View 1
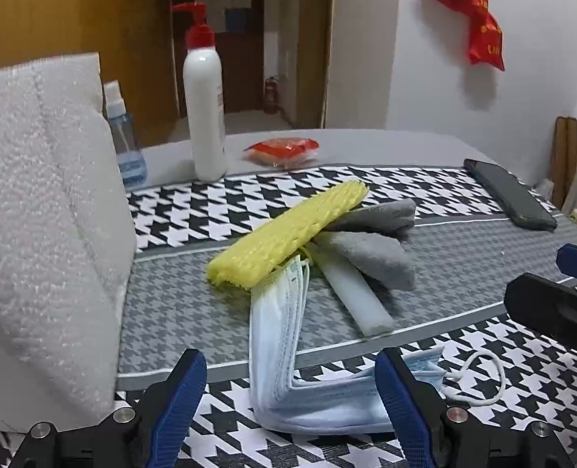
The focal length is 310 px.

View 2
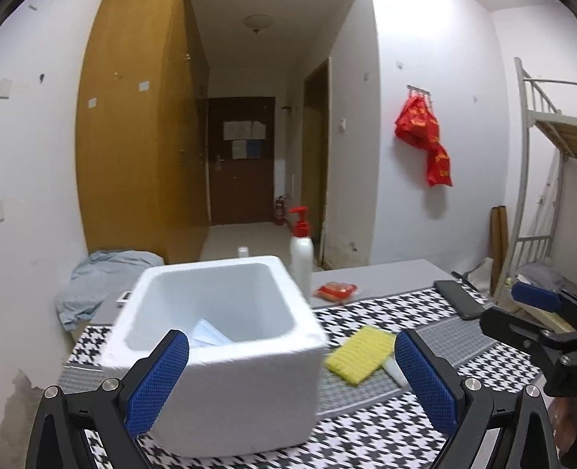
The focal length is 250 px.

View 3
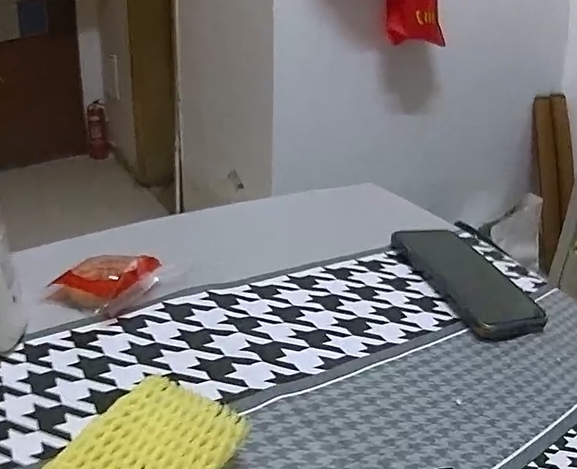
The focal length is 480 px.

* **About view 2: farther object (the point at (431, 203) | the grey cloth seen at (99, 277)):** point at (431, 203)
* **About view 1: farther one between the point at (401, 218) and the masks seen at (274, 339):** point at (401, 218)
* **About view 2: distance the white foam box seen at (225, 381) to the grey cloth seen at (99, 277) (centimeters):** 131.8
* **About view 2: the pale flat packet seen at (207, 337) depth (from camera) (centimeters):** 23.8
